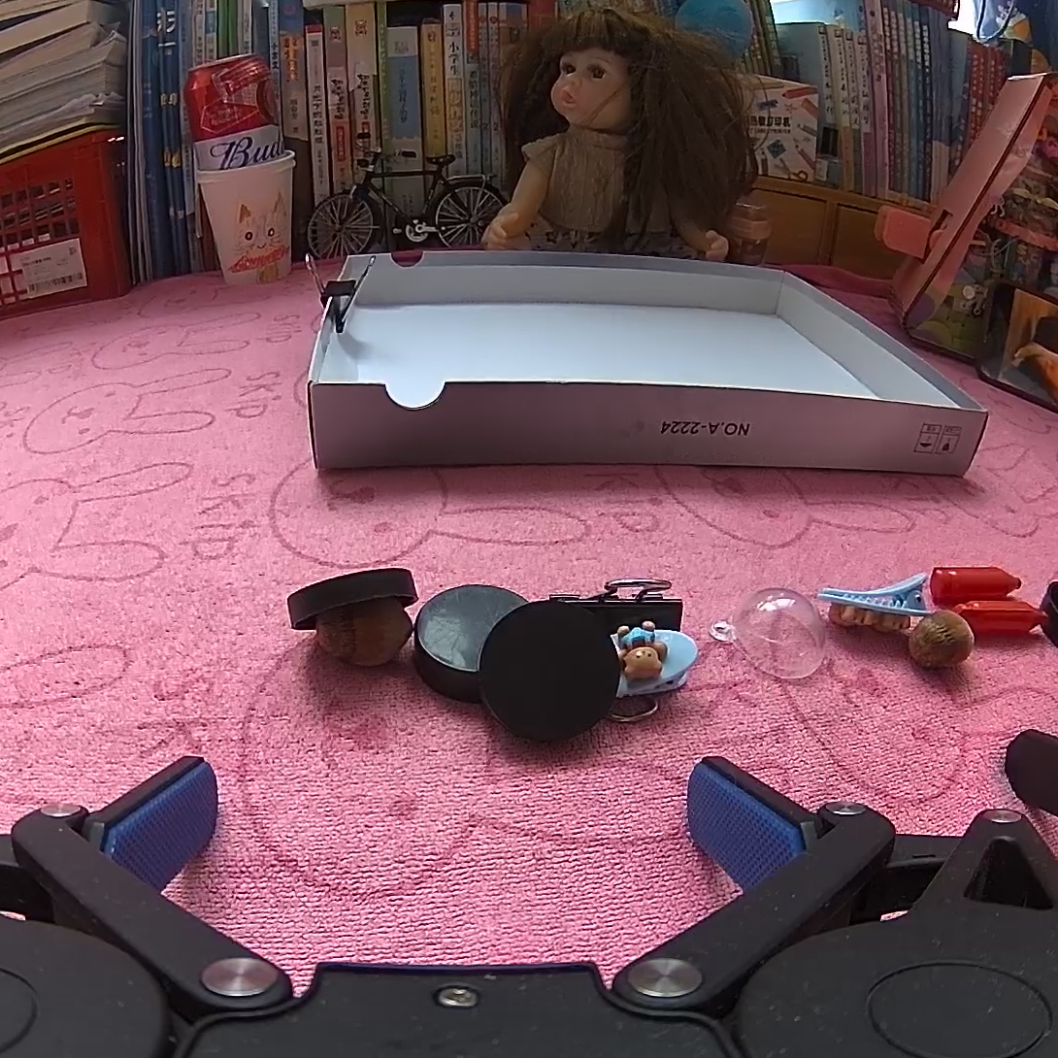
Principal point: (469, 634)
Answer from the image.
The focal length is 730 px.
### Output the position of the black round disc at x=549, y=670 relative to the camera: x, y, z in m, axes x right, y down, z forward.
0.021, 0.018, 0.167

